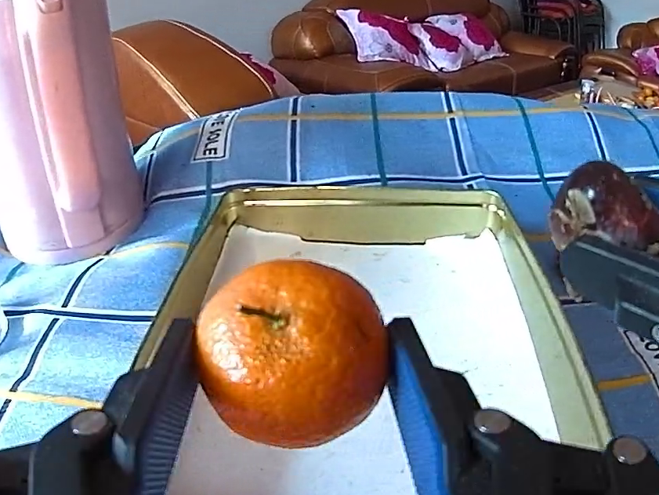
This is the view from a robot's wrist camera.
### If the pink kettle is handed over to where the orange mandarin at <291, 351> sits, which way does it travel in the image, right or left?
Right

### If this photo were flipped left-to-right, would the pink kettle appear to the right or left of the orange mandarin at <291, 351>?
Right

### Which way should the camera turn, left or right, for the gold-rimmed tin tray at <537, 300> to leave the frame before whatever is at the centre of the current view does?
Left

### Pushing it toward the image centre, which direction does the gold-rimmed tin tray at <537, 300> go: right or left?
Left

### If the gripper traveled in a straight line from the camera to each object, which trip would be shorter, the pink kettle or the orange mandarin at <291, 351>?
The orange mandarin

